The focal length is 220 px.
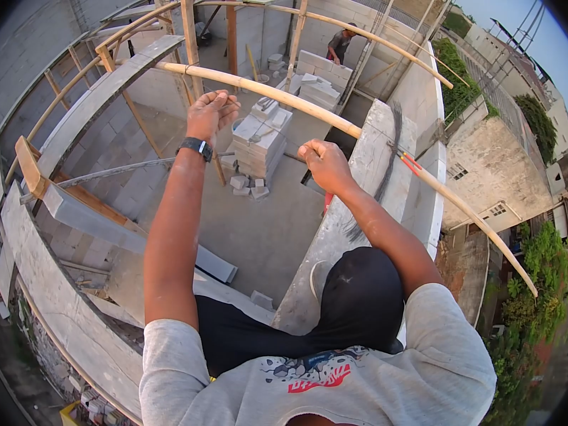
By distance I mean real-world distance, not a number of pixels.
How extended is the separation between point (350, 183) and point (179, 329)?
14.15 inches

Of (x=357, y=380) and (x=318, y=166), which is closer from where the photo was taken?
(x=357, y=380)

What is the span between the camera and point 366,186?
0.87 meters

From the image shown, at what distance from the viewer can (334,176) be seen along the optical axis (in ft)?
1.25

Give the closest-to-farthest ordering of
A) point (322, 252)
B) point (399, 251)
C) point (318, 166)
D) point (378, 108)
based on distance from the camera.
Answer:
point (399, 251)
point (318, 166)
point (322, 252)
point (378, 108)

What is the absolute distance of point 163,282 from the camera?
0.914 ft

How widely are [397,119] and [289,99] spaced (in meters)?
0.60

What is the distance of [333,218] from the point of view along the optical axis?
0.80 metres

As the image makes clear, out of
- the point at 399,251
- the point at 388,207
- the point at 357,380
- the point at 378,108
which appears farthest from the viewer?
the point at 378,108

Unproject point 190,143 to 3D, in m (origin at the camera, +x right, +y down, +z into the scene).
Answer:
(-0.160, -0.121, 0.339)

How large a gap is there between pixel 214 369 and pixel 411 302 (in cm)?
34.4

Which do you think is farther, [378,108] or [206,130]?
[378,108]

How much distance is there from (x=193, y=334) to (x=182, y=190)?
0.738 feet

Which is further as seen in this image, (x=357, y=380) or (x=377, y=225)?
(x=377, y=225)

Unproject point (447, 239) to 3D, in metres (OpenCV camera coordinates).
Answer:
(5.745, 0.888, 6.067)

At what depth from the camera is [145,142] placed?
1866mm

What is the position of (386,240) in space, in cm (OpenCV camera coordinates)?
(17.7, 4.7, 34.8)

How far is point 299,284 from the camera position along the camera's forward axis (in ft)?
2.35

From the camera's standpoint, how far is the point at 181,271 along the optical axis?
0.30 metres

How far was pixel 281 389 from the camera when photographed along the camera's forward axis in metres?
0.24

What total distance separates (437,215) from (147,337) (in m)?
1.27

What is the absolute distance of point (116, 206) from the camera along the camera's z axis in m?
1.94

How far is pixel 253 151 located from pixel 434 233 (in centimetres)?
172.4
